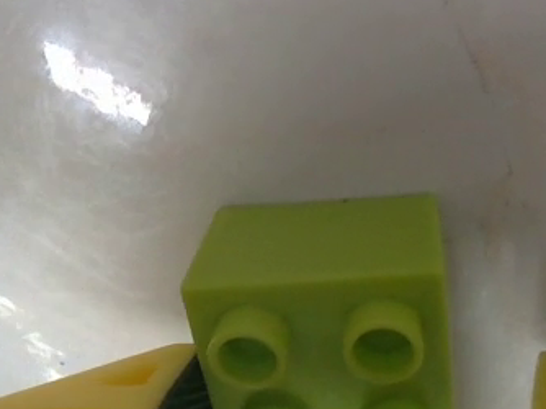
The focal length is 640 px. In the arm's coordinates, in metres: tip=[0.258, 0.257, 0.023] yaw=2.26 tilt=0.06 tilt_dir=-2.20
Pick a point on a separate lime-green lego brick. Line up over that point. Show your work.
Separate lime-green lego brick: pixel (316, 300)
Going straight down, the gripper lands at: (375, 375)
Error right in the image ≈ -0.007 m
Error up in the image ≈ 0.021 m
Image right, in the arm's axes = (cos(yaw), sin(yaw)) = (cos(2.26), sin(2.26)) = (-0.636, 0.772)
Image up, in the arm's axes = (-sin(yaw), cos(yaw)) = (-0.772, -0.636)
Move = error right × image right + error up × image up = -0.007 × (-0.636, 0.772) + 0.021 × (-0.772, -0.636) = (-0.012, -0.019) m
New position = tip + move = (0.258, 0.257) + (-0.012, -0.019) = (0.246, 0.238) m
Distance to move = √((-0.012)² + (-0.019)²) = 0.022 m
Lined up before the move (within 0.02 m)? 0.022 ≥ 0.02, so no
